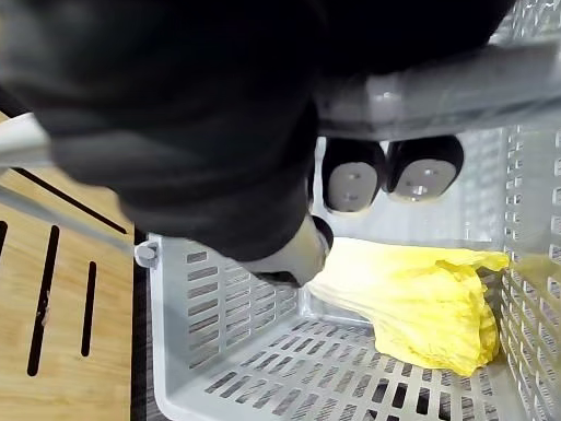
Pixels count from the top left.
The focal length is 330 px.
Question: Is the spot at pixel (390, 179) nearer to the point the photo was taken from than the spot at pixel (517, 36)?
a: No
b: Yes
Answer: b

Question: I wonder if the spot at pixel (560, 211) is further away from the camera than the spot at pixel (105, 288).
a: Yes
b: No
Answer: b

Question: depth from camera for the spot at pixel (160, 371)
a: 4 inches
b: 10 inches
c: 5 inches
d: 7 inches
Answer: b

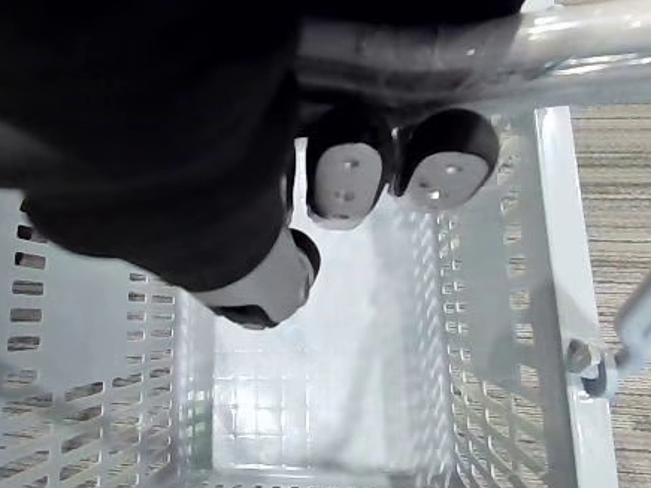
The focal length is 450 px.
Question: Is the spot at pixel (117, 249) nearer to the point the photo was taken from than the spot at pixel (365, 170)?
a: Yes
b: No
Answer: a

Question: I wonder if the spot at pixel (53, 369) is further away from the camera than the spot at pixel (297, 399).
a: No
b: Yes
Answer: a

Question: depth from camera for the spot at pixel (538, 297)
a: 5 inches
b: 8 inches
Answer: b

